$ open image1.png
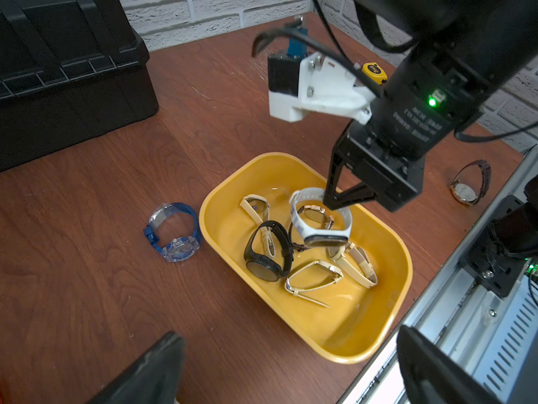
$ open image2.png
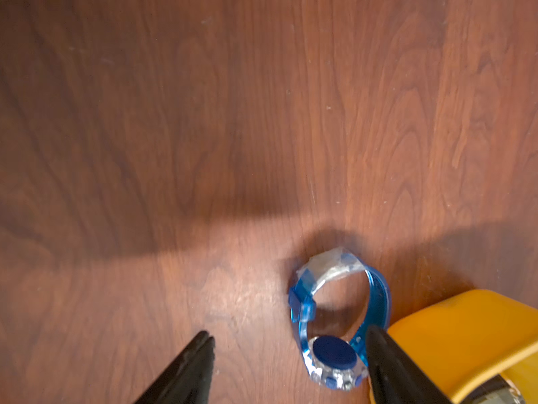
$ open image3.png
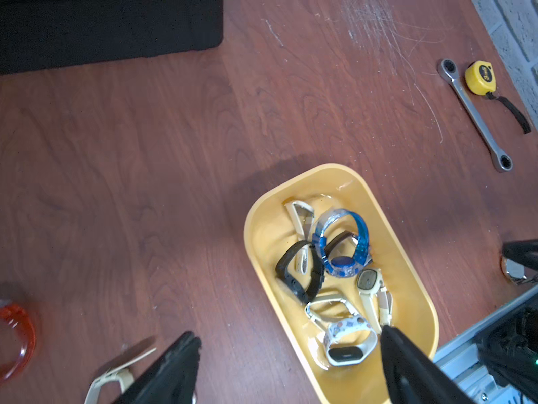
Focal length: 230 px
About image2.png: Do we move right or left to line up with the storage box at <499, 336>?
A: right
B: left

A

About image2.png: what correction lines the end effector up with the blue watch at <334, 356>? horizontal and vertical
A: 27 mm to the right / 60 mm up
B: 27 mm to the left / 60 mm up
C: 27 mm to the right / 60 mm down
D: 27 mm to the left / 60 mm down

C

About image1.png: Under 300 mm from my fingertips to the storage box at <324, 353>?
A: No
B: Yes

B

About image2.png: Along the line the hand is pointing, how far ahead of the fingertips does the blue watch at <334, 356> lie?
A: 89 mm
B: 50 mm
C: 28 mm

C

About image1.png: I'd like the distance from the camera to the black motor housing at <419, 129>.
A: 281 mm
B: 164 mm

B

